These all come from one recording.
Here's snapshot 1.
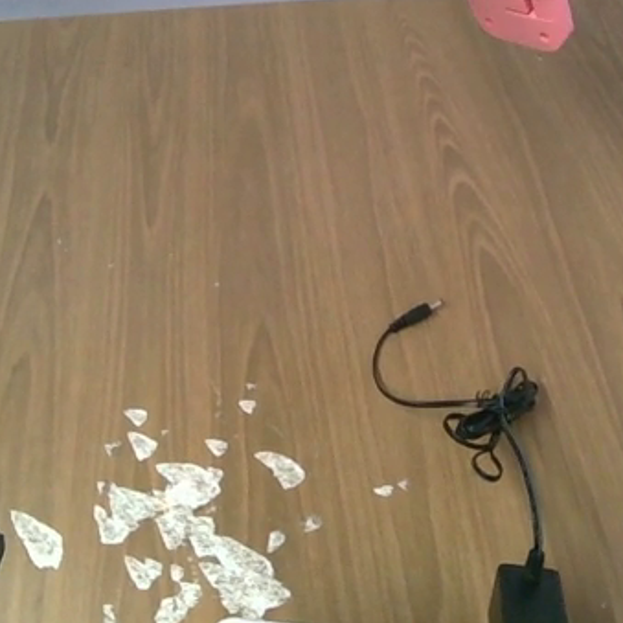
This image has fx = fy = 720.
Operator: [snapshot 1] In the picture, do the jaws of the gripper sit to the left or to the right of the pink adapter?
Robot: left
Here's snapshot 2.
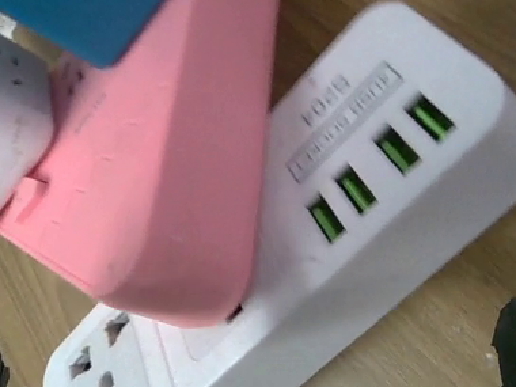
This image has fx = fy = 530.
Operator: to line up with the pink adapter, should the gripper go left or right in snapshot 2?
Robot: left
